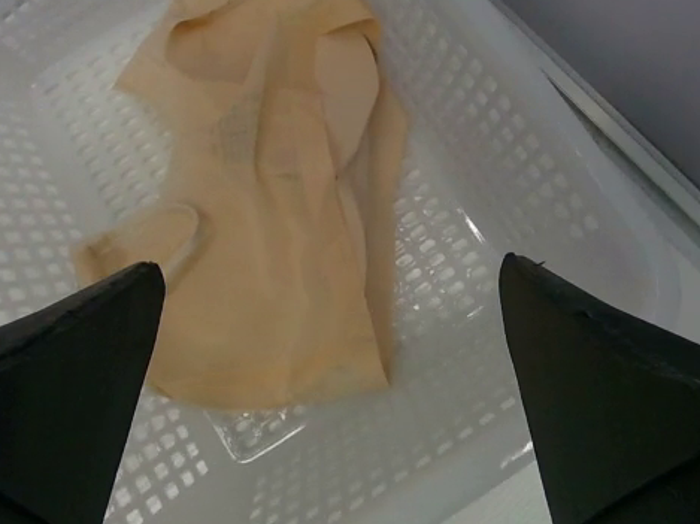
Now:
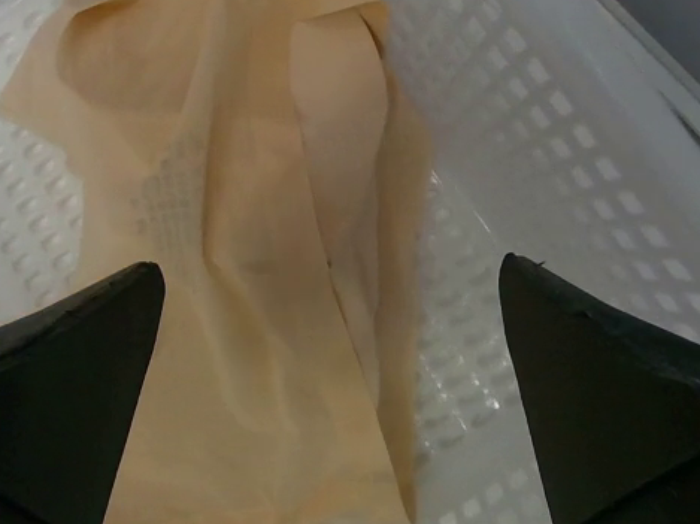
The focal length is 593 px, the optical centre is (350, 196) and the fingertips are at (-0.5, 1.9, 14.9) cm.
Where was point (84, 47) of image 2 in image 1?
[180, 44]
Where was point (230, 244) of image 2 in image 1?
[271, 161]
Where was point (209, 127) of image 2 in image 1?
[263, 90]
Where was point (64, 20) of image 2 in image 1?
[166, 30]
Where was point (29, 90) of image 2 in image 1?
[138, 73]
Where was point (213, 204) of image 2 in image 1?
[262, 137]
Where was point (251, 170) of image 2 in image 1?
[287, 119]
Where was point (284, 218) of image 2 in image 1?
[307, 148]
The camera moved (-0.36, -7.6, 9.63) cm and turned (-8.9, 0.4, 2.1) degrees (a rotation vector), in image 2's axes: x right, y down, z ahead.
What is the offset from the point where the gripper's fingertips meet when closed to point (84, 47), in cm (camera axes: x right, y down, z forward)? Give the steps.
In image 1: (180, 44)
Lens distortion: small
Corrected for the turn = (180, 44) rotated by (8.9, -0.4, -2.1) degrees = (159, -53)
Disparity in y = -53 - 47 = -100 px
Pixels from centre = -53 - 196 = -249 px
Depth = (focal length * move down - pixels from centre * move ahead) / disparity = (593 * (-7.6) - (-249) * 9.63) / (-100) = (-4506.8 - (-2397.87)) / (-100) = -2108.93 / (-100) = 21.1 cm
Right of the camera: about -9.6 cm
Down from the camera: about -5.4 cm
Offset = (right, down, depth) - fingertips = (-9.6, -5.4, 21.1) - (-0.5, 1.9, 14.9) = (-9.1, -7.3, 6.2) cm
Would the fingertips close on that exact spot? no
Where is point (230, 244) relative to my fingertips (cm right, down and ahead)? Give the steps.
In image 1: (271, 161)
Lens distortion: small
Corrected for the turn = (271, 161) rotated by (8.9, -0.4, -2.1) degrees = (262, 70)
Disparity in y = 70 - 244 = -174 px
Pixels from centre = 70 - 196 = -126 px
Depth = (focal length * move down - pixels from centre * move ahead) / disparity = (593 * (-7.6) - (-126) * 9.63) / (-174) = (-4506.8 - (-1213.38)) / (-174) = -3293.42 / (-174) = 18.9 cm
Right of the camera = (x - centre x) * depth / focal length = (230 - 350) * 18.9 / 593 = -3.8 cm
Down from the camera = (y - centre y) * depth / focal length = (244 - 196) * 18.9 / 593 = 1.5 cm
Offset = (right, down, depth) - fingertips = (-3.8, 1.5, 18.9) - (-0.5, 1.9, 14.9) = (-3.3, -0.4, 4.0) cm
Would the fingertips close on that exact spot? no
